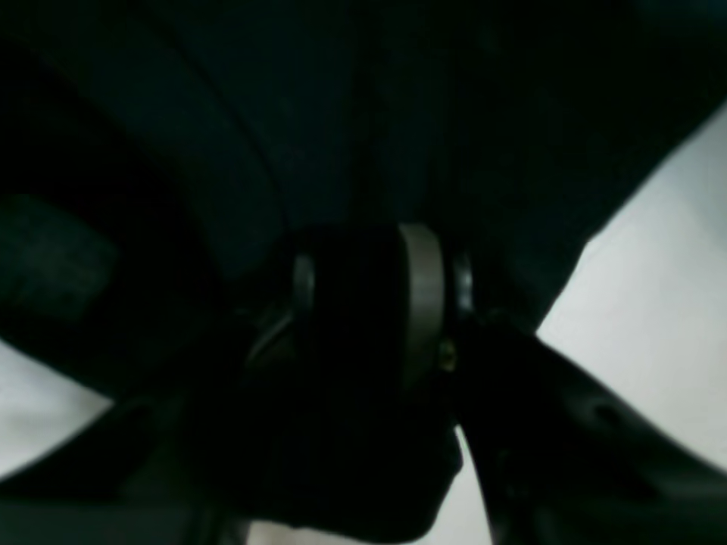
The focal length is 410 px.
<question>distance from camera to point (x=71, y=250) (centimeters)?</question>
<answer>12.1 centimeters</answer>
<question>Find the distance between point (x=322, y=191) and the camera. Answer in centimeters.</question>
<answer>12.0 centimeters</answer>
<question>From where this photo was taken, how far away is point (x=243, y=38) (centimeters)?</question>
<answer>11.5 centimeters</answer>
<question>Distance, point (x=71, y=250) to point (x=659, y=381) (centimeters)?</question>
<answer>18.9 centimeters</answer>
